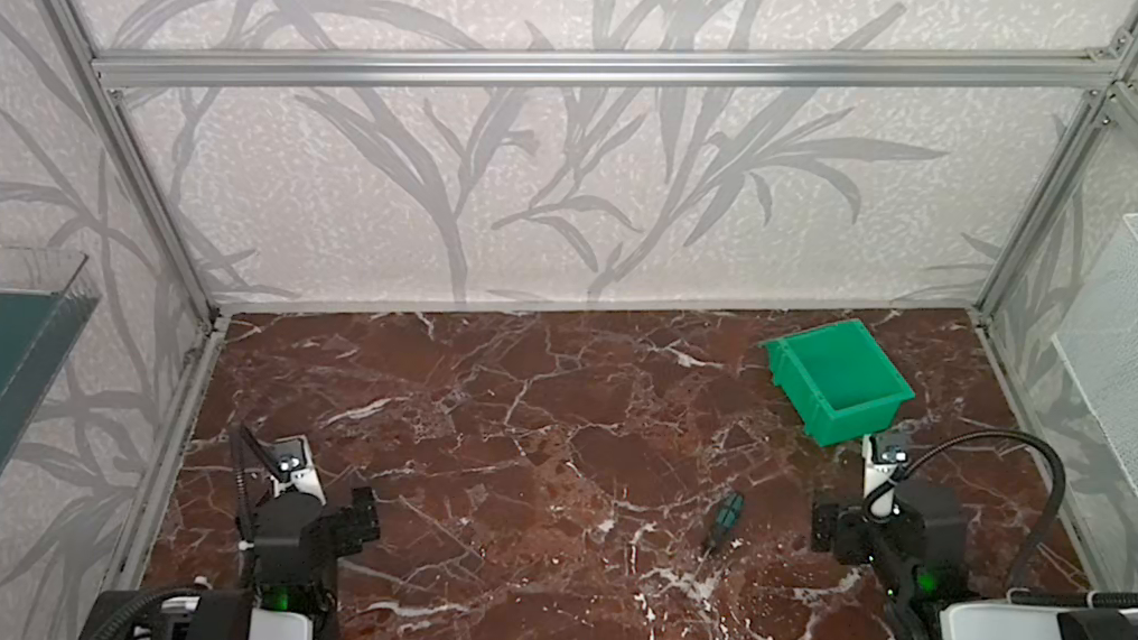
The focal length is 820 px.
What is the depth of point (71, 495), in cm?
96.0
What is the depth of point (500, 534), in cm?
100.1
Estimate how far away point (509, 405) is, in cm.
112.2
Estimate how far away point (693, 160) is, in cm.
109.2
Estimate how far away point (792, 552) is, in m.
0.986
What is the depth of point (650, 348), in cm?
119.0
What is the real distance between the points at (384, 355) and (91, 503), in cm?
41.1
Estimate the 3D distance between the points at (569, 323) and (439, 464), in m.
0.302
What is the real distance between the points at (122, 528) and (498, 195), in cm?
65.7
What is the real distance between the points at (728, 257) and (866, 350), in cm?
25.0
